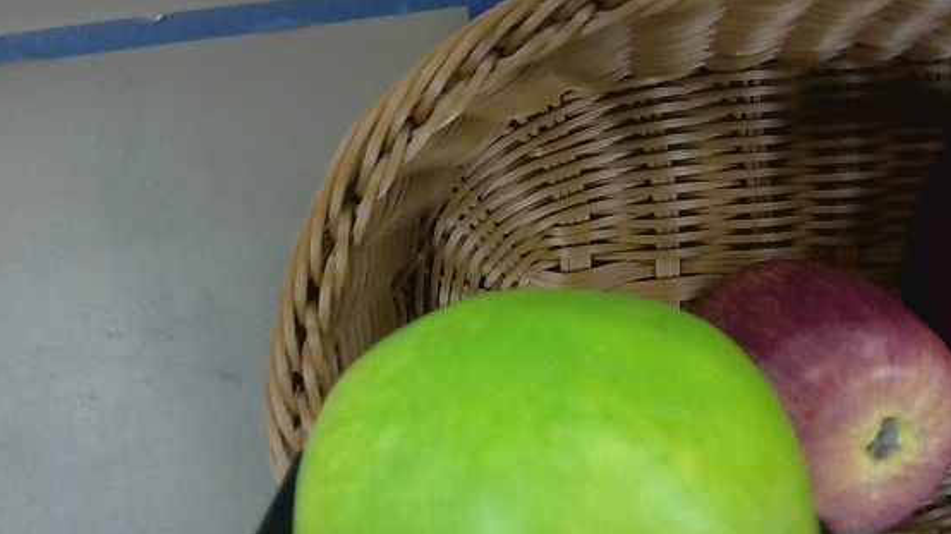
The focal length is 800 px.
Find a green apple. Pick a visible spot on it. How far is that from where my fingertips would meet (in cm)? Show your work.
Where the fingertips would meet: at (523, 478), depth ≈ 16.0 cm
Green apple: at (533, 447), depth ≈ 10.9 cm
Ahead = object depth − fingertip depth = 10.9 − 16.0 = -5.1 cm
Right of the fingertips ≈ -0.3 cm
Down from the fingertips ≈ -2.3 cm
Straight-line distance = √(ahead² + right² + down²) = √((-5.1)² + (-0.3)² + (-2.3)²) = 5.6 cm
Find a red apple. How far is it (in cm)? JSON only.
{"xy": [864, 378], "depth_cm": 21.8}
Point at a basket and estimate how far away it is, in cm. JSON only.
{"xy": [673, 114], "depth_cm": 26.9}
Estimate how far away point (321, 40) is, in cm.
26.6
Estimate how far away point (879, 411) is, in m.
0.22
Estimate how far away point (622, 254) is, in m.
0.27
